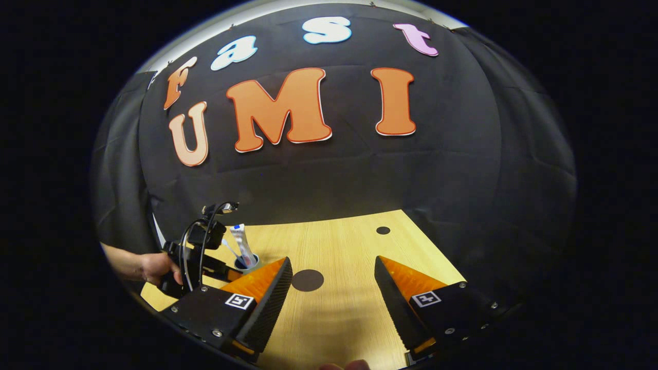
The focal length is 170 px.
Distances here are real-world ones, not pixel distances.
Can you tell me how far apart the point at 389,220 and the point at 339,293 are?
39.2cm

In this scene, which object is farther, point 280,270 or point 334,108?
point 334,108

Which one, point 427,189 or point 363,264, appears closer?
point 363,264

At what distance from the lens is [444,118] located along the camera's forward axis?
0.479 meters

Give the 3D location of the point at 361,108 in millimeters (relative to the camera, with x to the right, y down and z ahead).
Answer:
(103, -310, 485)

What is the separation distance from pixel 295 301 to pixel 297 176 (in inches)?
18.20

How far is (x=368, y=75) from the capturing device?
1.392 feet

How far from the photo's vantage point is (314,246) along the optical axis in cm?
52.3

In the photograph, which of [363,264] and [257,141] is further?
[257,141]

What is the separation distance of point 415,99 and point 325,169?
45.5cm

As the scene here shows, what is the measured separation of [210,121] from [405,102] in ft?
2.438

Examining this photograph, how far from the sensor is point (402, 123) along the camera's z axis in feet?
1.657

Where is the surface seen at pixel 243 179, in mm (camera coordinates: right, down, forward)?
(-338, -50, 583)

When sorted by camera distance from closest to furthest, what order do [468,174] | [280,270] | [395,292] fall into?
[395,292] < [280,270] < [468,174]

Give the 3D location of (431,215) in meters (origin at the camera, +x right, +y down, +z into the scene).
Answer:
(0.458, 0.127, 0.644)

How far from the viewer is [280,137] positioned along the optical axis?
1.713 ft

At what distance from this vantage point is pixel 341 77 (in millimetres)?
430

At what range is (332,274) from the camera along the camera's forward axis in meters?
0.397

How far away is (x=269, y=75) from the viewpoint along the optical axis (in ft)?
1.345

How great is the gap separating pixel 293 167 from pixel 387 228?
42.7 centimetres

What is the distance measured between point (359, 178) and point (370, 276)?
386mm

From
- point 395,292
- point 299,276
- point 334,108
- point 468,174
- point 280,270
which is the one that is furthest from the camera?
point 468,174

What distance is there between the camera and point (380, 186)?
24.43 inches
